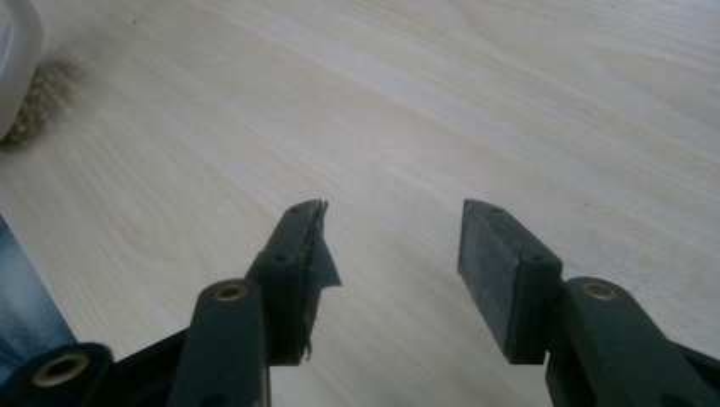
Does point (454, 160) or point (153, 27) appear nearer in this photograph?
point (454, 160)

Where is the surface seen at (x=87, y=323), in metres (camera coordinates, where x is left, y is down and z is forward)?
(0.142, 0.063, 0.192)

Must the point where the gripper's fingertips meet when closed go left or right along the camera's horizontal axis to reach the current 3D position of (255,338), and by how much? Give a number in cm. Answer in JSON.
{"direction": "left", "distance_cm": 2.5}

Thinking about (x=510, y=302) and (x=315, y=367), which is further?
(x=315, y=367)

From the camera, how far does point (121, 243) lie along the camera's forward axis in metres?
0.204

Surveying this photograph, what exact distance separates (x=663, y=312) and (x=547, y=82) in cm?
10.4

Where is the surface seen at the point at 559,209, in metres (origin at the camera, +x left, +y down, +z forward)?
(-0.080, 0.003, 0.148)

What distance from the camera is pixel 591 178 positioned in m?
0.148

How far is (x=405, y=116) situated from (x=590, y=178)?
0.085 m

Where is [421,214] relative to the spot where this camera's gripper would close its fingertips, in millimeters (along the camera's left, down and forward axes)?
(-19, -2, 50)

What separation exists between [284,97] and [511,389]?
0.579 feet

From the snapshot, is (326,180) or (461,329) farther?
(326,180)

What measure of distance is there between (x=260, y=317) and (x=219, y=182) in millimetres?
153

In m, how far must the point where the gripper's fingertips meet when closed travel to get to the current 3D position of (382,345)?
0.062

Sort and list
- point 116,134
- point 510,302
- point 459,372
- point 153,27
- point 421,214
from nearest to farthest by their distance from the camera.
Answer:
1. point 510,302
2. point 459,372
3. point 421,214
4. point 116,134
5. point 153,27

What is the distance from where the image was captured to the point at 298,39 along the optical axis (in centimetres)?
22.0

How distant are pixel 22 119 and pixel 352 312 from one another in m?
0.292

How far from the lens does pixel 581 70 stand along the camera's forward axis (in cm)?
16.5

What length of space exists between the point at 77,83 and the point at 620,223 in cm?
34.5

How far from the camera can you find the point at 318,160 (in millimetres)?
187

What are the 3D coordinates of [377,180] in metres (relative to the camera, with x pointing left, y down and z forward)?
(-0.009, -0.011, 0.174)

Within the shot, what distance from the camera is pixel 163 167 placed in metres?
0.215

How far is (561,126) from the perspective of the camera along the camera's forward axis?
0.521 feet

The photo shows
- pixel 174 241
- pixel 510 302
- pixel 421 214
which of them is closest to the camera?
pixel 510 302

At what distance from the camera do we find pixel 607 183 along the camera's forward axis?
14.6 cm

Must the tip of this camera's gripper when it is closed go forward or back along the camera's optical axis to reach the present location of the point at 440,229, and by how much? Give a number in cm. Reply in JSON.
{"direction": "forward", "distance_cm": 4.6}

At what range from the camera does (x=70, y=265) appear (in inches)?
8.22
